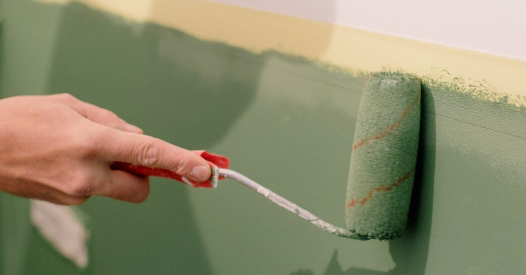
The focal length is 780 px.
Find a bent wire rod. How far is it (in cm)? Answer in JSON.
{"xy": [285, 203], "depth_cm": 51.4}
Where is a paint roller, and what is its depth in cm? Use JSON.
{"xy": [366, 167], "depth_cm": 49.1}
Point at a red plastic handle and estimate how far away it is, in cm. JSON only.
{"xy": [170, 174], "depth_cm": 53.3}
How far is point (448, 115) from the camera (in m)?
0.480
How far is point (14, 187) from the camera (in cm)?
56.8
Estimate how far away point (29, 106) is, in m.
0.546
